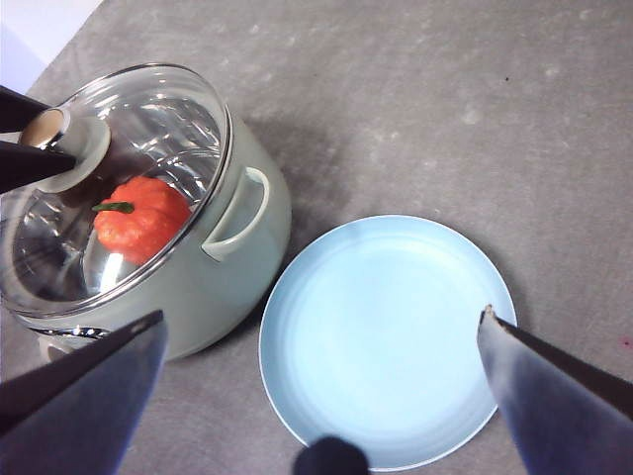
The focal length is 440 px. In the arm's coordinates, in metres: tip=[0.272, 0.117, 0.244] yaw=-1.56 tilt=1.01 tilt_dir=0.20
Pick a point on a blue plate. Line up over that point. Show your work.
Blue plate: pixel (370, 361)
Where the gripper would land: (413, 451)
Error right in the picture ≈ -0.028 m
Error up in the picture ≈ 0.066 m
Picture right, in the arm's axes = (cos(yaw), sin(yaw)) = (cos(-1.56), sin(-1.56)) = (0.011, -1.000)
Picture up, in the arm's axes = (-sin(yaw), cos(yaw)) = (1.000, 0.011)
Move = error right · picture right + error up · picture up = -0.028 · (0.011, -1.000) + 0.066 · (1.000, 0.011) = (0.066, 0.029) m
Target = tip + move = (0.272, 0.117) + (0.066, 0.029) = (0.338, 0.146) m
Length of the move = √(0.066² + 0.029²) = 0.072 m
Lined up to begin with (within 0.02 m)? 0.072 ≥ 0.02, so no
